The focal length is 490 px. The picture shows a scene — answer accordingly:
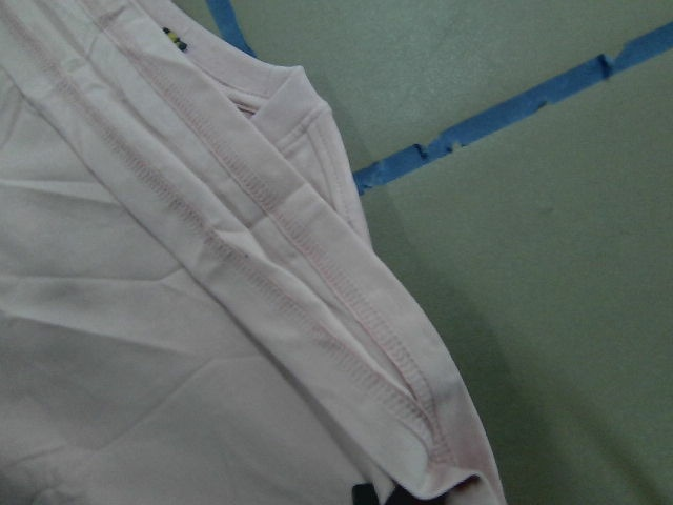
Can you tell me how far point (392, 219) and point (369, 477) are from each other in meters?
0.10

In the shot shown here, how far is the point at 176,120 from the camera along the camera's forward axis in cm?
21.1

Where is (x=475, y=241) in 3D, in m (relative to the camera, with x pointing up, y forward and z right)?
(0.004, 0.185, 0.053)

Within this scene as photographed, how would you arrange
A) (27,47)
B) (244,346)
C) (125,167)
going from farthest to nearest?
(27,47) → (125,167) → (244,346)

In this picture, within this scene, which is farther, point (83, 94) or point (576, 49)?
point (83, 94)

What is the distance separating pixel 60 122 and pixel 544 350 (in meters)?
0.23

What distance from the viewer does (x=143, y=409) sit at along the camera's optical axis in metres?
0.19

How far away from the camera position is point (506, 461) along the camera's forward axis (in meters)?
0.17

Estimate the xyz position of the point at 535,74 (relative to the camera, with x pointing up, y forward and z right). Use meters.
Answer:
(0.071, 0.195, 0.080)

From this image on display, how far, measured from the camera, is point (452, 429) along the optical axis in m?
0.16

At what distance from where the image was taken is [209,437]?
184 mm

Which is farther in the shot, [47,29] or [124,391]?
[47,29]

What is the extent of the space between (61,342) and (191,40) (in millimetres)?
143

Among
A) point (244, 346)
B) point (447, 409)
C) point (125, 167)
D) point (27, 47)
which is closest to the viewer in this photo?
point (447, 409)

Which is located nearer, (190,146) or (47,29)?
(190,146)

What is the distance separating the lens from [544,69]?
0.640ft

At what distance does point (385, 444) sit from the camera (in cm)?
16.5

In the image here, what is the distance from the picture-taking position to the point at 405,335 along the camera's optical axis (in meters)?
0.17

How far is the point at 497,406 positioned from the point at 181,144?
0.537 feet

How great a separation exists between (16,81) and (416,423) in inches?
9.31

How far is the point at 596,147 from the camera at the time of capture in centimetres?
18.6

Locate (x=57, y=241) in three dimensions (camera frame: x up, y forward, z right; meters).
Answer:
(0.004, 0.210, -0.121)

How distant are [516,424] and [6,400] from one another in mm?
201
